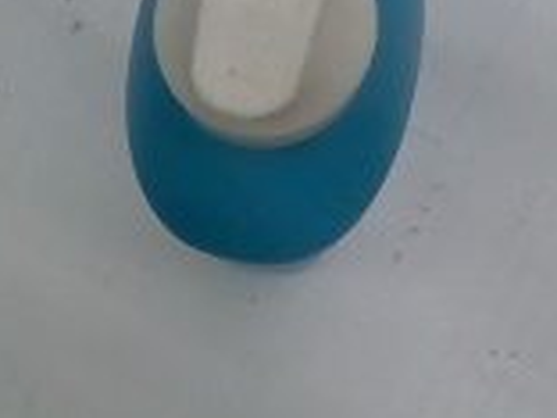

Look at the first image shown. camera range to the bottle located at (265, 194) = 0.14 metres
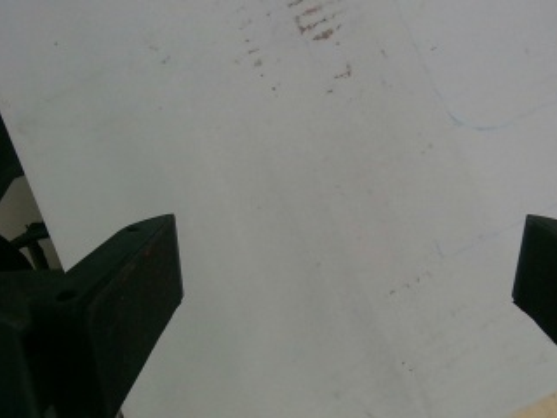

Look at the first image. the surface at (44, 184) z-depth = 0.31 metres
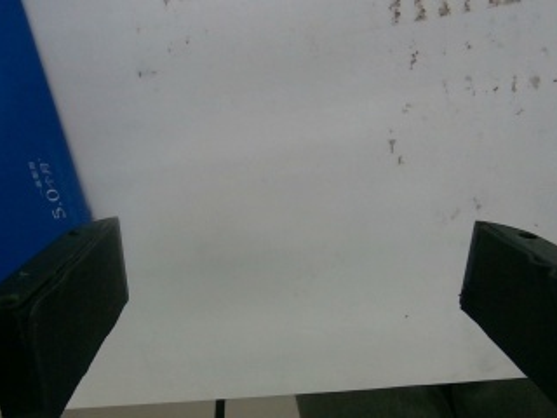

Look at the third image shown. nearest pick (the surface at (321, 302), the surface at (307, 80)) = the surface at (307, 80)
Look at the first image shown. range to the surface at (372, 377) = 0.30 metres
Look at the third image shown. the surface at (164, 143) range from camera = 0.21 metres
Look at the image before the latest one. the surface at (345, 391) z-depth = 0.26 metres
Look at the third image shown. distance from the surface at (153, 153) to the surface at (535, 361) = 0.20 metres
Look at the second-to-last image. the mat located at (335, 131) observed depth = 0.28 metres
